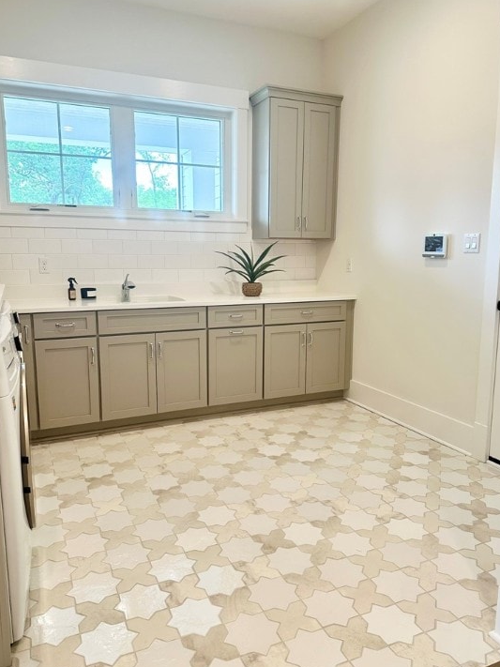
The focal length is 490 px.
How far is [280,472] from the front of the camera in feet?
8.95

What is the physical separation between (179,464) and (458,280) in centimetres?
203

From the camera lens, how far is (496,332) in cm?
279

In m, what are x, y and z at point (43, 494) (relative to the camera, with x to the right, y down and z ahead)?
(-1.05, 0.82, 2.47)

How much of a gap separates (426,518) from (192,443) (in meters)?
1.49

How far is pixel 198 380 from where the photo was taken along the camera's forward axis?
353cm

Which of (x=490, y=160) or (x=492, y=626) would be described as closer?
(x=492, y=626)

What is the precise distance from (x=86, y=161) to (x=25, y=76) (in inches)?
25.6

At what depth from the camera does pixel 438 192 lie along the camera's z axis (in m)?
3.11

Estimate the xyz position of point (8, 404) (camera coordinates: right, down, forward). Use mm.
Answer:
(-704, 208, 1418)

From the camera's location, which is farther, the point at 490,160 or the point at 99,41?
the point at 99,41

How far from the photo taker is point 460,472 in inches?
109

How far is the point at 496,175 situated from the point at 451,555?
201 cm

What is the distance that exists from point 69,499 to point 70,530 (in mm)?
290

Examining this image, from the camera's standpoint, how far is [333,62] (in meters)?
4.09

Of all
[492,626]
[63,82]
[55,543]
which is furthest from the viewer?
[63,82]

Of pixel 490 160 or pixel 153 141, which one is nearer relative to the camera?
pixel 490 160

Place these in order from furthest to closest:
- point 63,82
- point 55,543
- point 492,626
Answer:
point 63,82 > point 55,543 > point 492,626

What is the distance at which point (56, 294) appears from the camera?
11.6ft

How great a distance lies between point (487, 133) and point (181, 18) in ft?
8.07

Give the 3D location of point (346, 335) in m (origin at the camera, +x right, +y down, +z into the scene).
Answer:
(0.80, 0.02, 4.04)

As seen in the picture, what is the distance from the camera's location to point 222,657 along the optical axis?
1.49 m

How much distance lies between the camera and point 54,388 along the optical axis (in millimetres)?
3117
